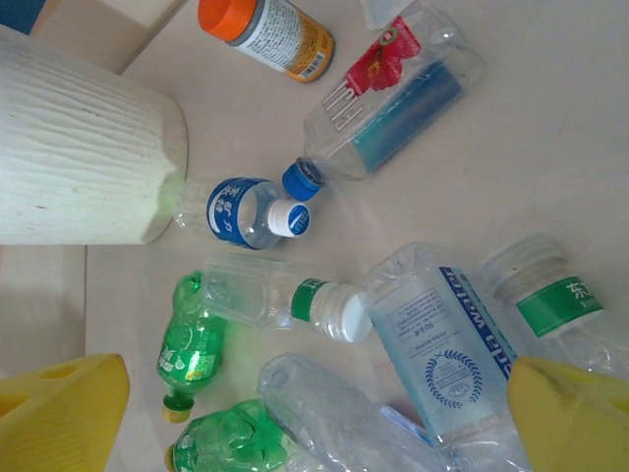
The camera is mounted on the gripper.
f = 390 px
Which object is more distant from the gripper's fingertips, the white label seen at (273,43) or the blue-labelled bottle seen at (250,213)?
the white label
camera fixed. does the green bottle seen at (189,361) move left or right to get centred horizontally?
right
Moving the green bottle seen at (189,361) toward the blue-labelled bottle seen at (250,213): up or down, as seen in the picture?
up
